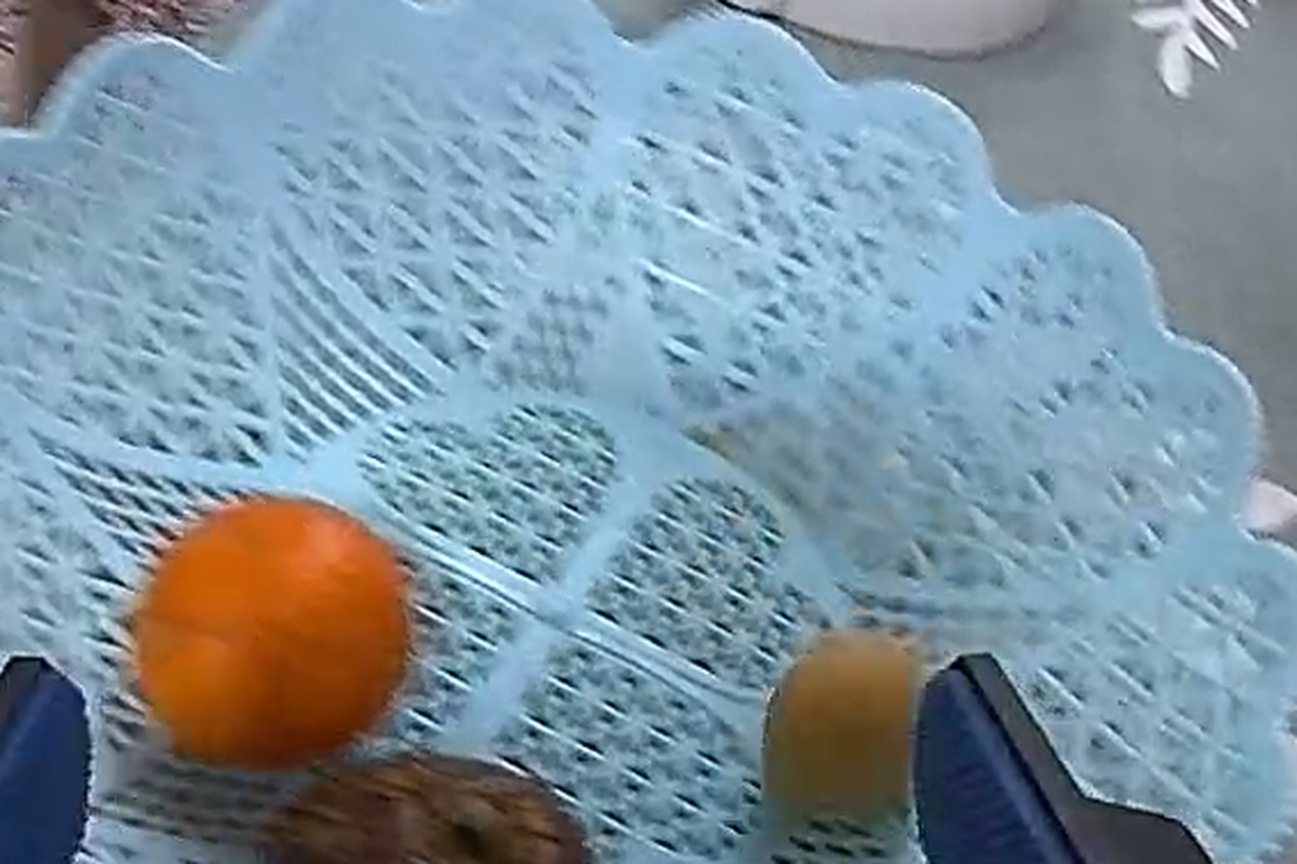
If the small yellow-green fruit near (839, 716) slid steadily rightward across the picture while the tangerine near (271, 631) stayed put, would their side-to-side gap shrink at first?
=> no
Would cropping away the left half of the photo leave the part of the blue lattice basket near (278, 241) in it?
=> no
Suppose the small yellow-green fruit near (839, 716) gets carried past the tangerine near (271, 631) to its far side. Would it go right or left across the image?
=> left
